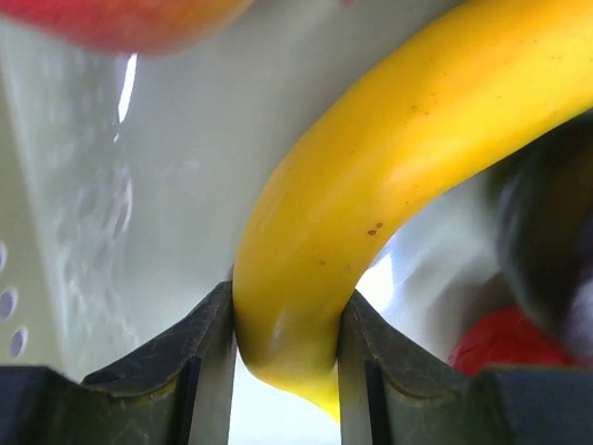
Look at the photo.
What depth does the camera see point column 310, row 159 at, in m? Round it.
0.10
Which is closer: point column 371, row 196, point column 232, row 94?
point column 371, row 196
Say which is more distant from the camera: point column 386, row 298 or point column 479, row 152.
point column 386, row 298
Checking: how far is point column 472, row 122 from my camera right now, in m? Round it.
0.09
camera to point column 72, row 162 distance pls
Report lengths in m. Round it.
0.13
